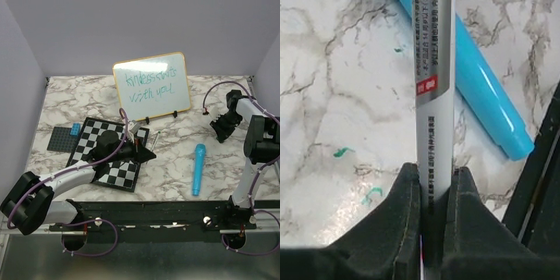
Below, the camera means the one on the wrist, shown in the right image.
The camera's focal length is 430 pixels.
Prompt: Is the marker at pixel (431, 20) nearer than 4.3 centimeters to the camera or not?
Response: nope

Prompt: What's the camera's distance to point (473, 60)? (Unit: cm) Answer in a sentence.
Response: The distance between the lens and point (473, 60) is 35.2 centimeters.

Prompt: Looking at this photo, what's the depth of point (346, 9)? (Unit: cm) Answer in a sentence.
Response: The depth of point (346, 9) is 33.3 centimeters.

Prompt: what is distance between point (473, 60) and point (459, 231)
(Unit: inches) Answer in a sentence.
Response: Point (459, 231) lies at a distance from point (473, 60) of about 11.0 inches.

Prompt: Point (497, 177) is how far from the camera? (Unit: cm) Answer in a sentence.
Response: Seen from the camera, point (497, 177) lies at a depth of 37.3 centimeters.

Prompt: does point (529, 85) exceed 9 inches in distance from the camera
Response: yep

